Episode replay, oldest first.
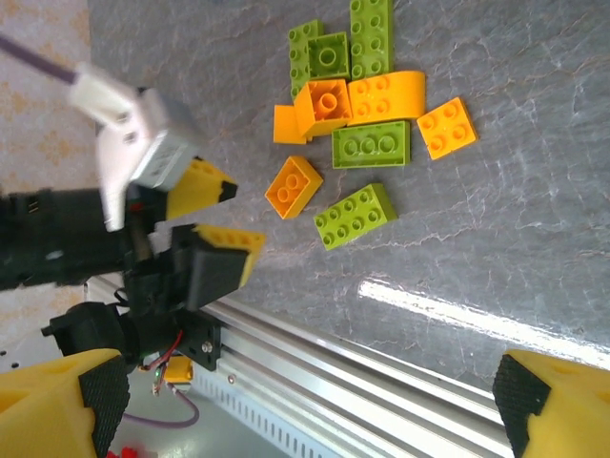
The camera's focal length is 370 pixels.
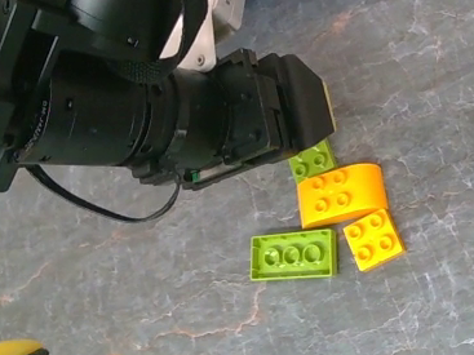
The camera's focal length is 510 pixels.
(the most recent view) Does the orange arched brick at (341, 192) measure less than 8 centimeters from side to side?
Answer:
Yes
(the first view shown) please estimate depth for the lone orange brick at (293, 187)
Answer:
Its depth is about 33.0 centimeters.
